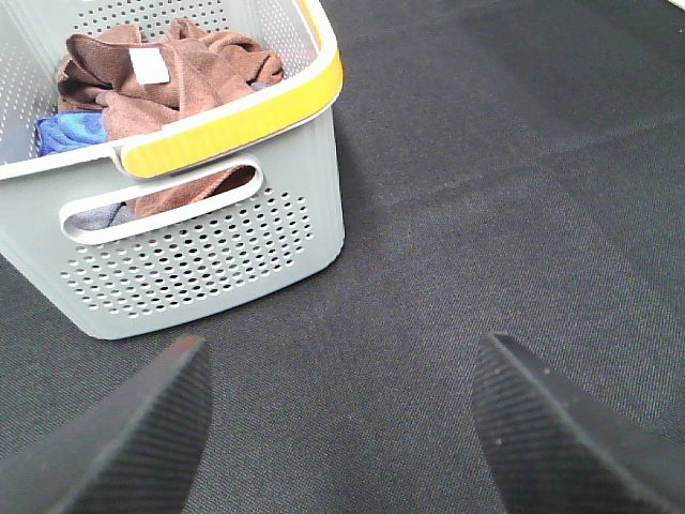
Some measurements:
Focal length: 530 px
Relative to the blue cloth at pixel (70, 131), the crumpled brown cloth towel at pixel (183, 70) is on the right in the image.
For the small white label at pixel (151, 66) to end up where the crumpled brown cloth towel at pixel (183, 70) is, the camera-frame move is 1.2 inches right, 0.2 inches down and 0.2 inches back.
